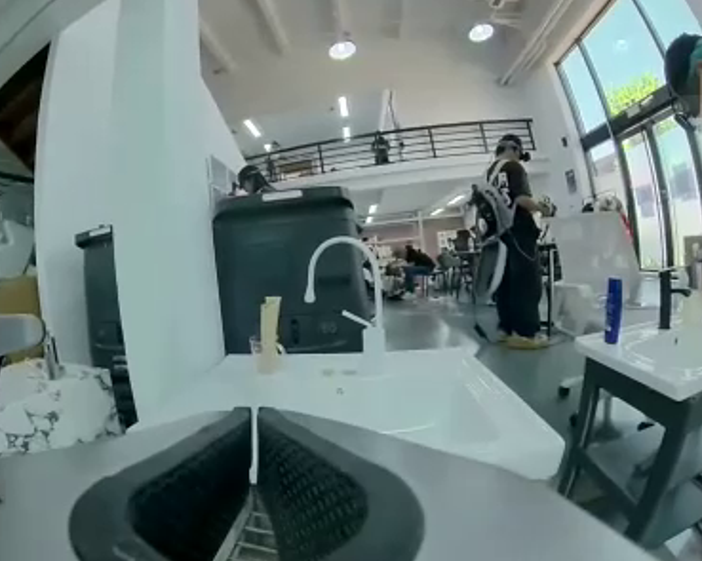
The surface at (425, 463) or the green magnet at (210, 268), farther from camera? Not in this picture.
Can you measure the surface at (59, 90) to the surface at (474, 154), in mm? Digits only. 6351
